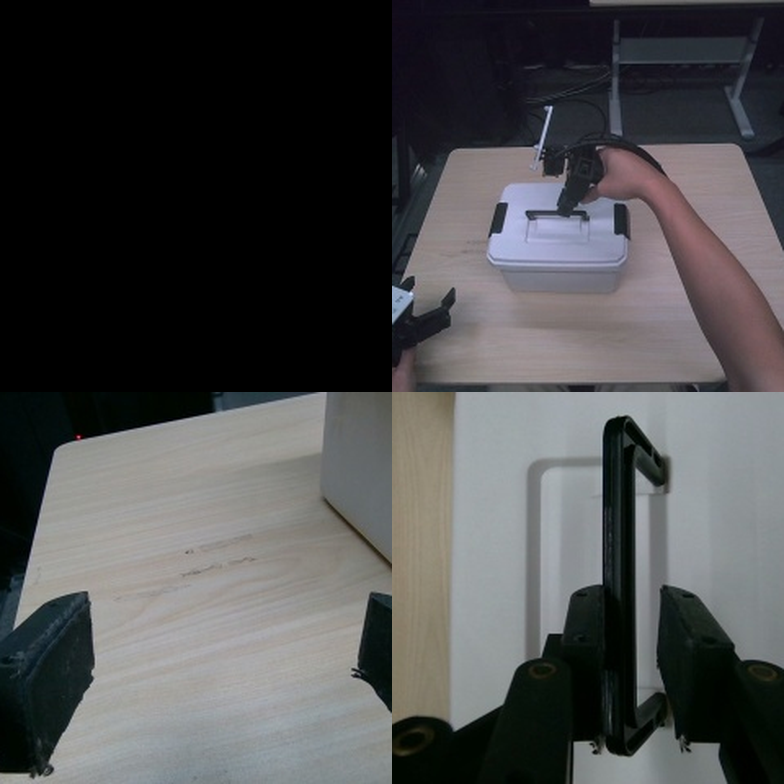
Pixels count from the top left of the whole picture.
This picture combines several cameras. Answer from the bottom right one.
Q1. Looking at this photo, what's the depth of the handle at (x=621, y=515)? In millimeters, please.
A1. Roughly 103 mm.

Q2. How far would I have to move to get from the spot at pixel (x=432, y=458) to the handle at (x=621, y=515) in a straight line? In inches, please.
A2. Just about 10.3 in.

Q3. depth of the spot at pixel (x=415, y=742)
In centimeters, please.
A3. It's roughly 5.8 cm from the lens.

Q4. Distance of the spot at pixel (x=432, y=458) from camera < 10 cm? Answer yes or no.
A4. No

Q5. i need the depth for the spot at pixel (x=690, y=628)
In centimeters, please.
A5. It's about 8.0 cm away.

